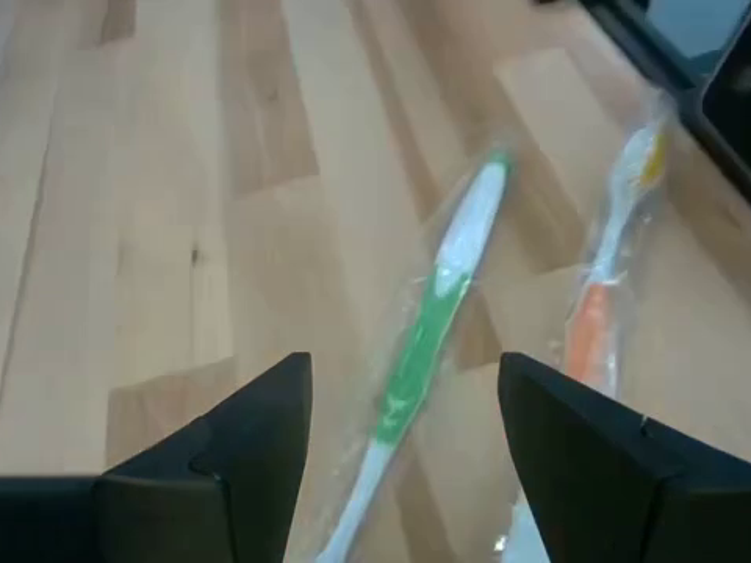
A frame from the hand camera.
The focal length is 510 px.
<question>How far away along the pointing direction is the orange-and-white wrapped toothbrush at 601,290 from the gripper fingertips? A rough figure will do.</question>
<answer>6 centimetres</answer>
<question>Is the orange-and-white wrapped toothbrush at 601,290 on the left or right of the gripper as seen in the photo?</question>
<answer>right</answer>
